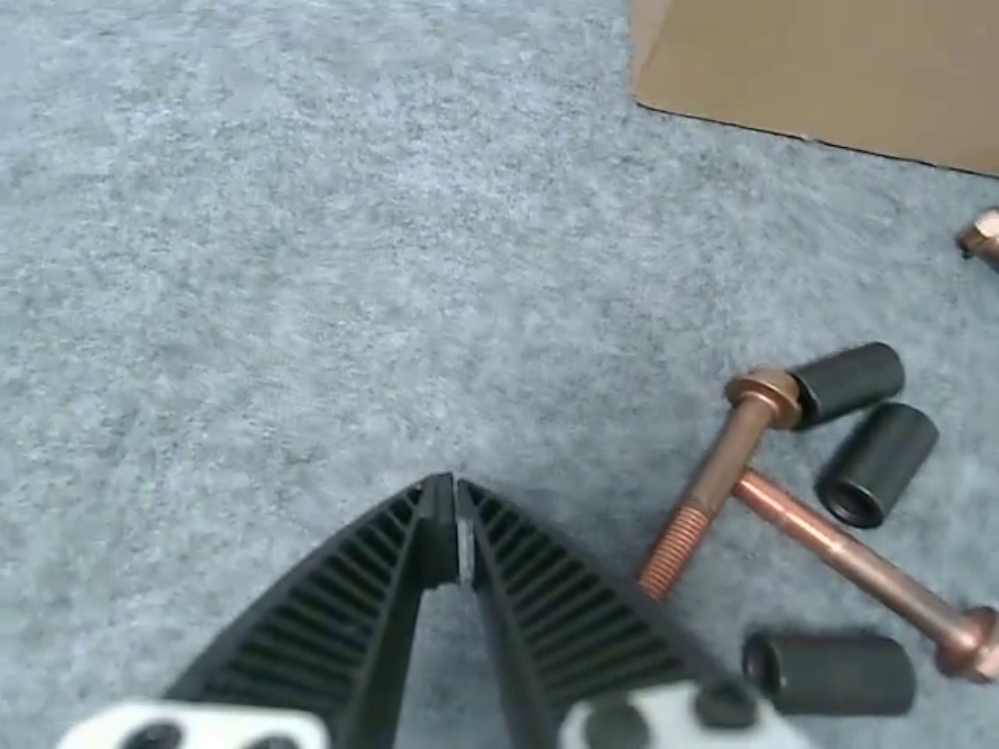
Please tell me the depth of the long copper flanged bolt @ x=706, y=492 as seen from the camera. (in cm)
Around 18.1 cm.
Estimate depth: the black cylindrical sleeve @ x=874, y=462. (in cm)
The black cylindrical sleeve @ x=874, y=462 sits about 18.7 cm away.
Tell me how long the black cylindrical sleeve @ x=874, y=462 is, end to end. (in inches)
around 1.5 in
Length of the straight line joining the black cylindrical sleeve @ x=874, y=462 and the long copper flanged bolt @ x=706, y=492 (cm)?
My estimate is 4.7 cm.
